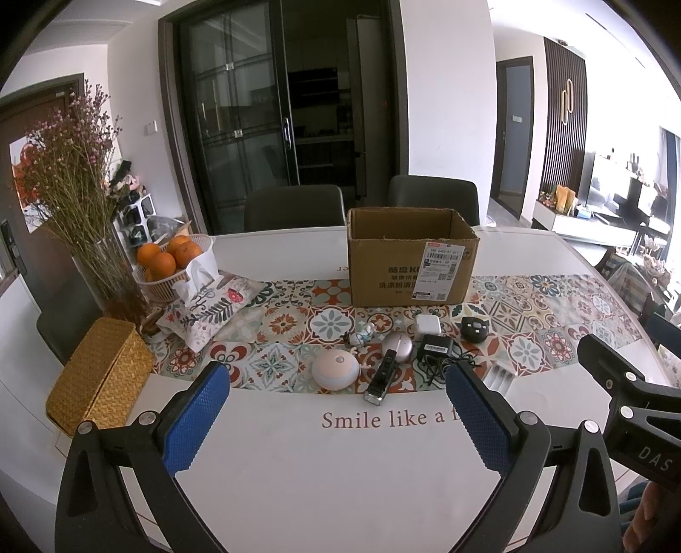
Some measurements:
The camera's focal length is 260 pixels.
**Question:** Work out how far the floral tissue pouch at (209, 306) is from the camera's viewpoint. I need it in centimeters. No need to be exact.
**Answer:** 47cm.

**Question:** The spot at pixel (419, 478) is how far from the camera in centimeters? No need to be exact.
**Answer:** 26cm.

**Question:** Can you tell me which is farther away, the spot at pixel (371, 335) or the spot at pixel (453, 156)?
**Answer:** The spot at pixel (453, 156).

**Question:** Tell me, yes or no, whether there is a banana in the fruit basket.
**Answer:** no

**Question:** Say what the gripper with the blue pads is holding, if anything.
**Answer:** nothing

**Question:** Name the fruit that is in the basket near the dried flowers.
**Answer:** oranges

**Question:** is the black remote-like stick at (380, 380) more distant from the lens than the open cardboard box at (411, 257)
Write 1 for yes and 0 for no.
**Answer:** 0

